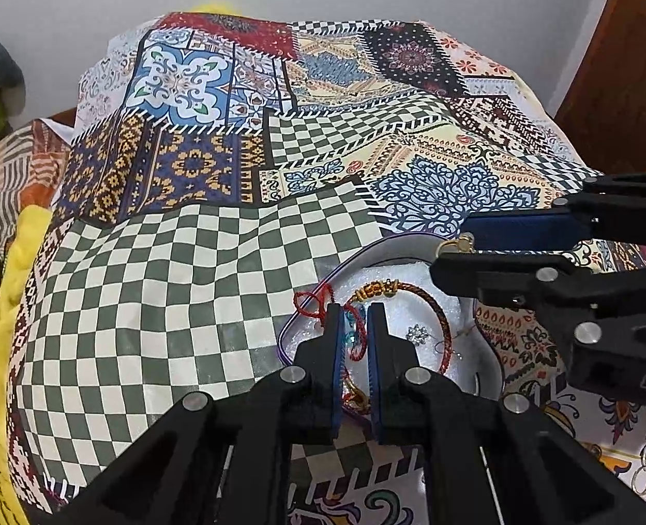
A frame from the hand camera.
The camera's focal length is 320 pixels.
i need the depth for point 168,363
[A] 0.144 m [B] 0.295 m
A

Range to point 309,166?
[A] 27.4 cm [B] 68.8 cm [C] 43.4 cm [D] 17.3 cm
A

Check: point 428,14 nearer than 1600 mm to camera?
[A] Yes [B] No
A

